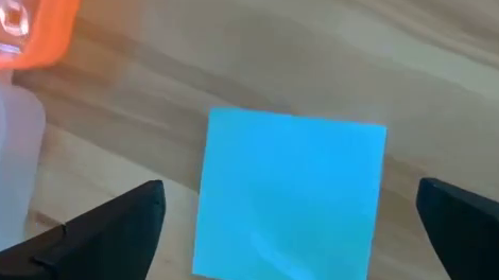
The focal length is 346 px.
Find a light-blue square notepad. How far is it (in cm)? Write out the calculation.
Location: (289, 203)
Endpoints: (199, 193), (376, 216)
Size in pixels = √((376 - 199)² + (216 - 193)²) = 178 px
Physical size ≈ 7.8 cm
Depth = focal length · physical size / size in pixels = 346 · 7.8 / 178 = 15.2 cm
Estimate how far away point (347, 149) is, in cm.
14.7
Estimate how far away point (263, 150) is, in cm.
15.3
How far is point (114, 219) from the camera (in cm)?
7.7
